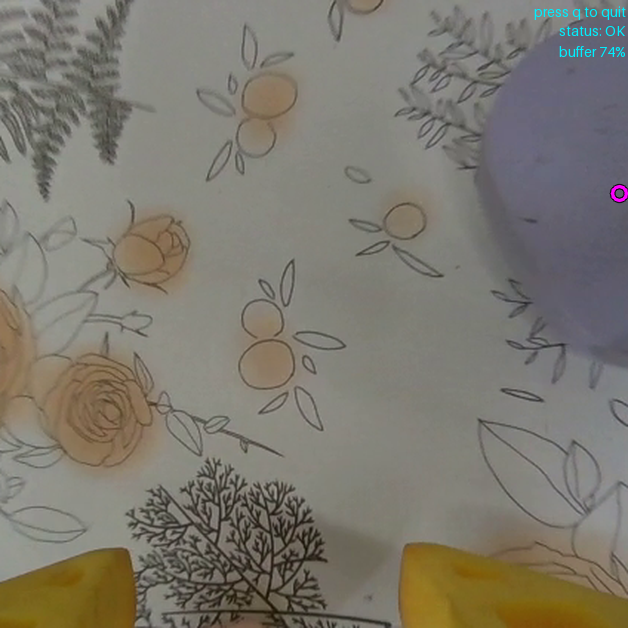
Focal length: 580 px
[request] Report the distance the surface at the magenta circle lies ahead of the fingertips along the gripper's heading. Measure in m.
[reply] 0.021 m
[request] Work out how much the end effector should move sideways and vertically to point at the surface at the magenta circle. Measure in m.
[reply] right: 0.054 m / up: 0.057 m
